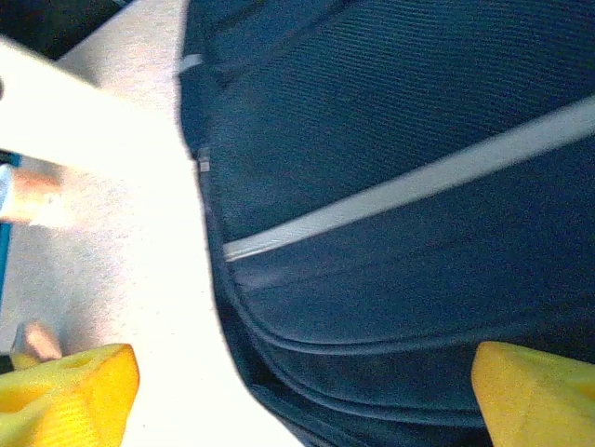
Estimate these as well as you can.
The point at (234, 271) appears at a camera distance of 18 centimetres.
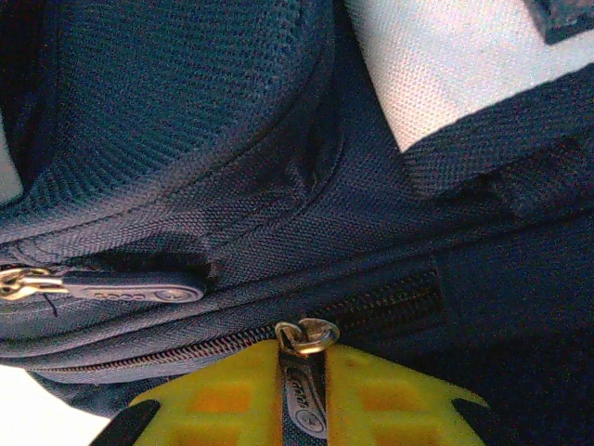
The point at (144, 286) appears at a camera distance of 8 centimetres.
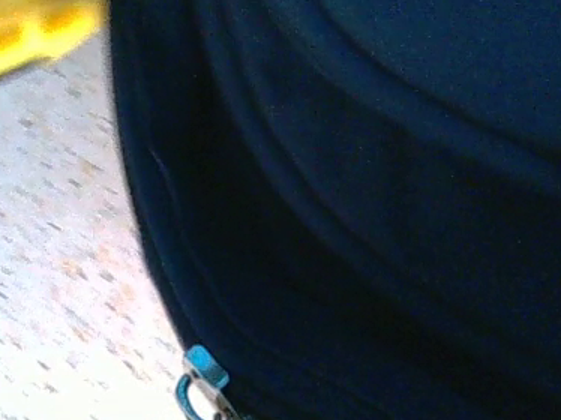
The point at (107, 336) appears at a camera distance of 17 centimetres.
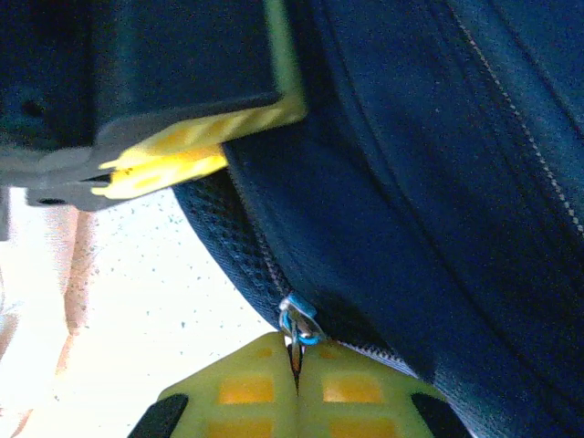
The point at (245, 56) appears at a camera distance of 7 centimetres.
